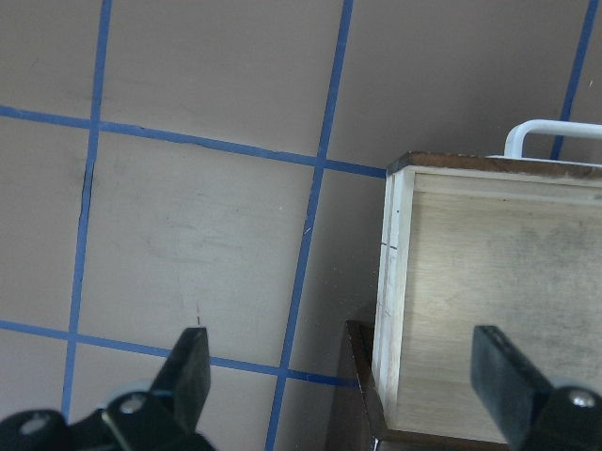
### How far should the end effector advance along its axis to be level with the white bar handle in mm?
Approximately 228 mm.

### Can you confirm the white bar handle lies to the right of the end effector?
yes

